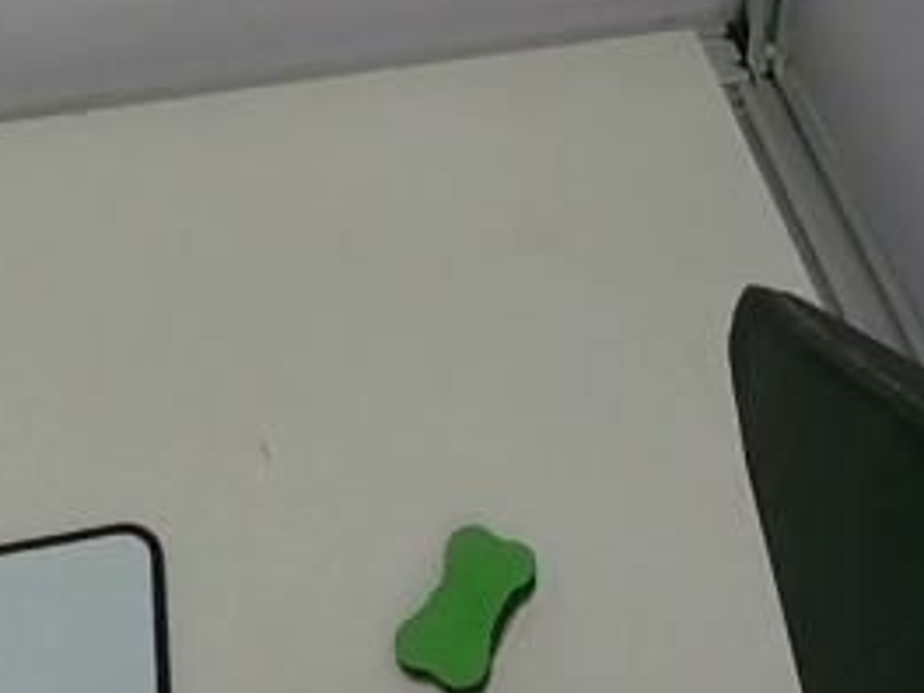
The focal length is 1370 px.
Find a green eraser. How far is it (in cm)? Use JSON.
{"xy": [453, 635], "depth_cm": 58.0}
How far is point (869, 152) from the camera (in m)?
0.78
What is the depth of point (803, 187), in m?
0.80
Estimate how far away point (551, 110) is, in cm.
84.3
